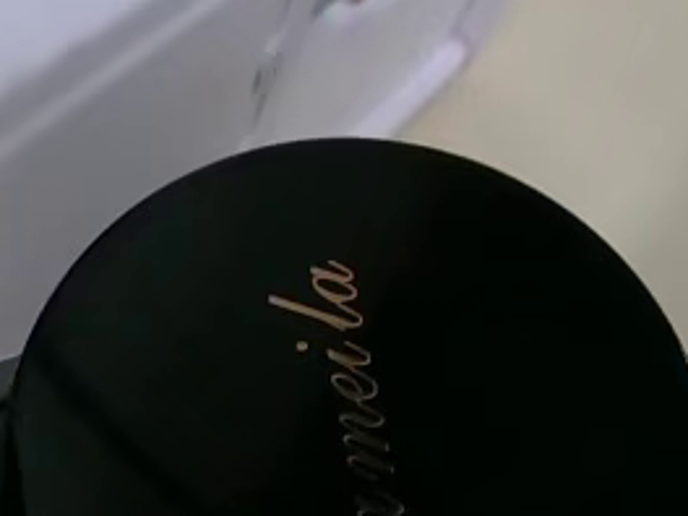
The distance between the lens and the surface at column 53, row 74 is 10.9 cm.
The surface at column 129, row 441 sits 7.3 cm from the camera.
In camera coordinates, the surface at column 230, row 342 has a depth of 7.6 cm.
